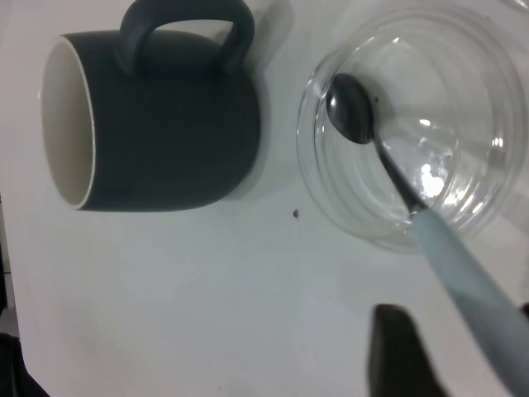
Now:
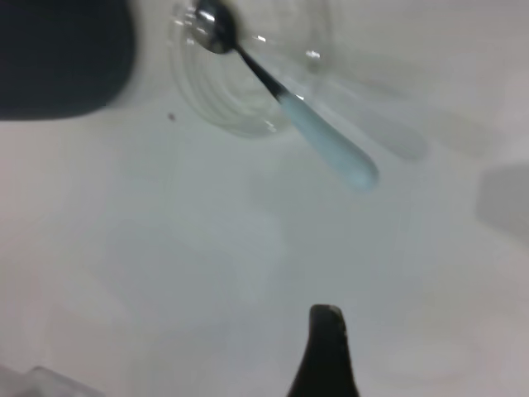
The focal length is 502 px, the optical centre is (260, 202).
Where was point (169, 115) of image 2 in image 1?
[294, 211]
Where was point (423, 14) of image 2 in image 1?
out of view
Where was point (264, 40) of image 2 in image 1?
[422, 124]
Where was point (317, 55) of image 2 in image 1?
[505, 146]
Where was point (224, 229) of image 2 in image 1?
[354, 365]
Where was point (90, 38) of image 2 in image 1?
[207, 123]
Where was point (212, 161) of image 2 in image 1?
[341, 274]
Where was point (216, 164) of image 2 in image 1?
[347, 278]
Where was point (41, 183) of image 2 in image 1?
[157, 272]
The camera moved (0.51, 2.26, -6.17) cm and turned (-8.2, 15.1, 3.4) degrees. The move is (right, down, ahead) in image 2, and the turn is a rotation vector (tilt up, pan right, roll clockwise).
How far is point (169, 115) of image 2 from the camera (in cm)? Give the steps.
Same point in image 1: (294, 211)
Lens distortion: small
Without the rotation = (294, 211) rotated by (8.2, -15.1, -3.4) degrees = (158, 140)
Shift in y = 140 - 115 = 25 px
Pixels from centre = 140 - 202 = -62 px
Depth = (focal length * move down - pixels from centre * move ahead) / shift = (502 * 2.26 - (-62) * (-6.17)) / 25 = (1134.52 - 382.54) / 25 = 751.98 / 25 = 30.1 cm
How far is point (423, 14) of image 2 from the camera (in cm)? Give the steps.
Same point in image 1: out of view, so can't triangulate
Depth ≈ 19.7 cm
